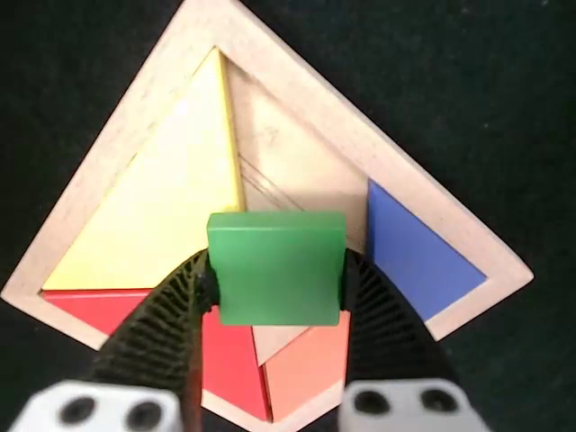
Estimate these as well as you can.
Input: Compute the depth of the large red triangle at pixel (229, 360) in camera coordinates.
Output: 5.8 inches.
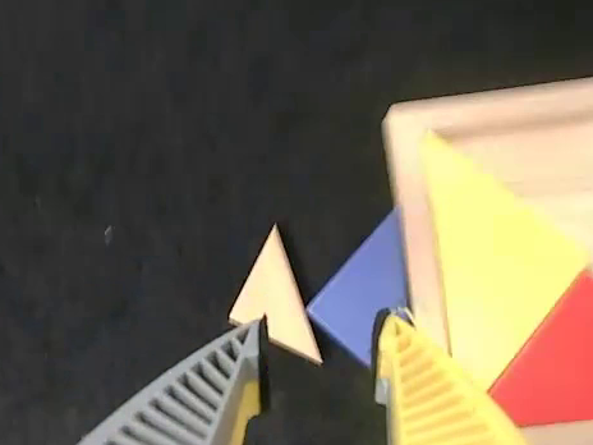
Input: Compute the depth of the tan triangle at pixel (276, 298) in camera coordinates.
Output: 7.8 inches.
